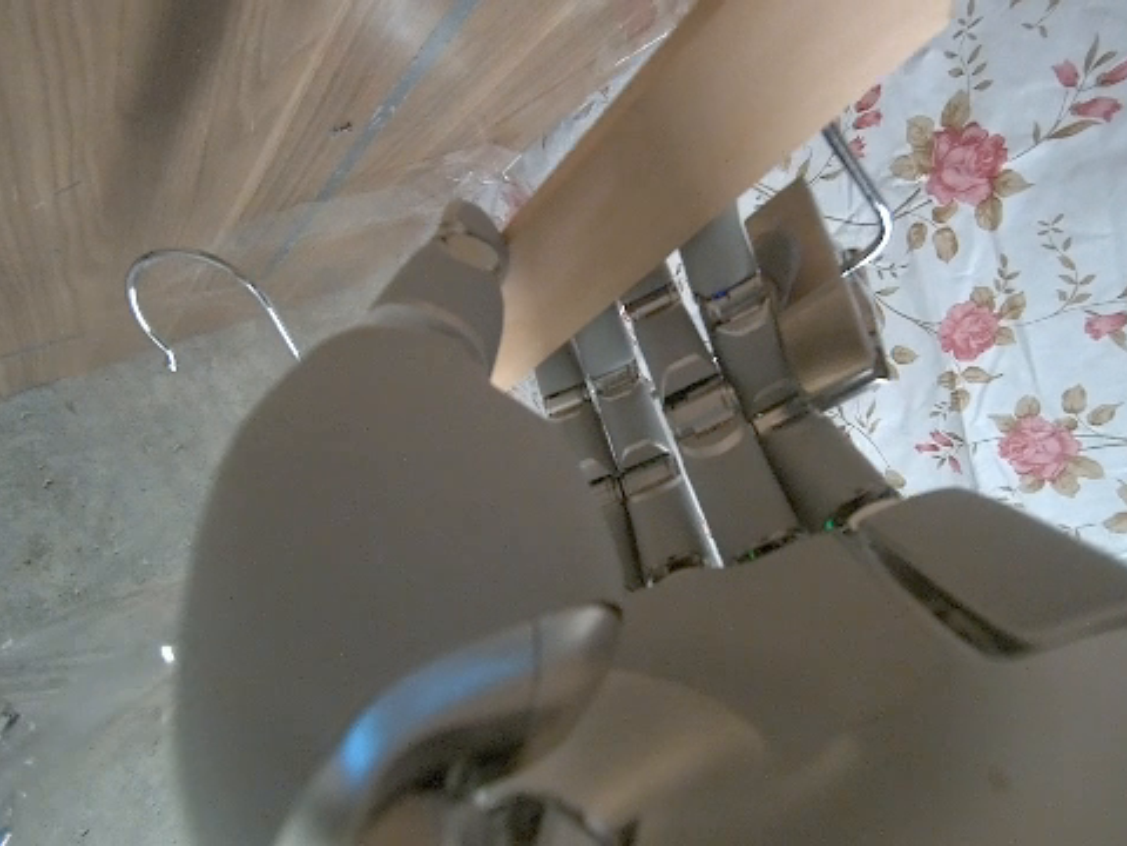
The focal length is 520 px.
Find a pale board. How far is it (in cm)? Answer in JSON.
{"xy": [682, 175], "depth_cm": 10.5}
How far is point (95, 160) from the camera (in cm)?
29.7
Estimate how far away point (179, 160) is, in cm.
33.6
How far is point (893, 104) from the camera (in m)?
0.43
